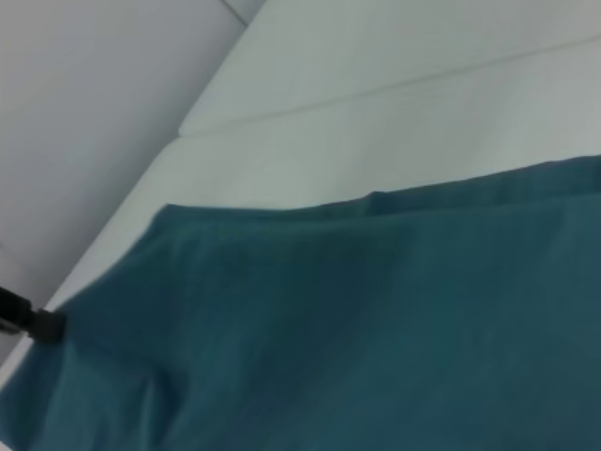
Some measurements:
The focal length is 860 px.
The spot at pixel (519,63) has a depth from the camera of 56.7 centimeters.
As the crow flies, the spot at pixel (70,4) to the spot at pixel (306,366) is 62.6 centimeters.
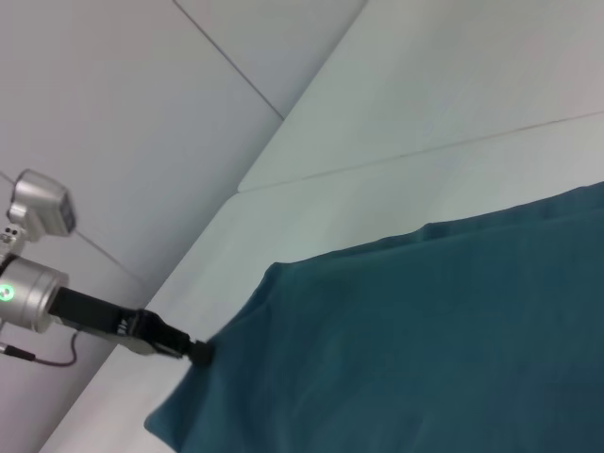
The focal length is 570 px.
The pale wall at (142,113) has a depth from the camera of 94.5 centimeters.
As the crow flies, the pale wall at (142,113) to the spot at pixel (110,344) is 37.9 centimeters.
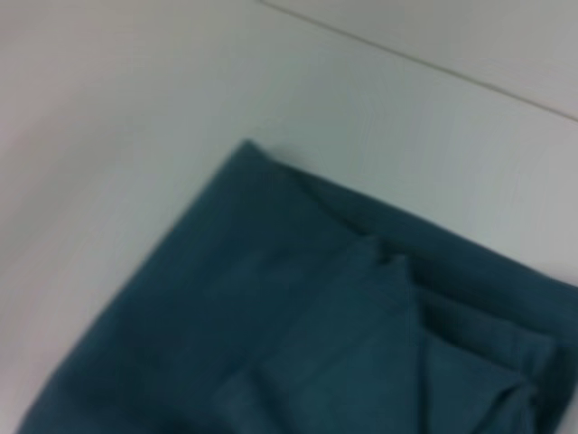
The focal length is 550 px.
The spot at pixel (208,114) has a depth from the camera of 42.7 centimeters.
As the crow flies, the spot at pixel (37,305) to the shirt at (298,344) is 18.8 centimeters.
